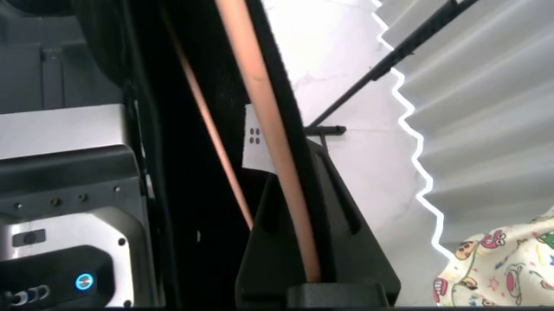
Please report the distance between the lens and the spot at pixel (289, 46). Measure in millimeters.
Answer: Its depth is about 1348 mm.
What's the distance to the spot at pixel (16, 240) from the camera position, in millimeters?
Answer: It's about 272 mm away.
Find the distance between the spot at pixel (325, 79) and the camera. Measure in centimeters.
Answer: It's roughly 136.3 cm from the lens.
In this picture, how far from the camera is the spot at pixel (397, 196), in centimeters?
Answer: Roughly 129.4 cm from the viewpoint.
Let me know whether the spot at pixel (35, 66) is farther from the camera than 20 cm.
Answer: Yes
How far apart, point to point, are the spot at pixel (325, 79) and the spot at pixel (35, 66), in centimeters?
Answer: 120.7 cm
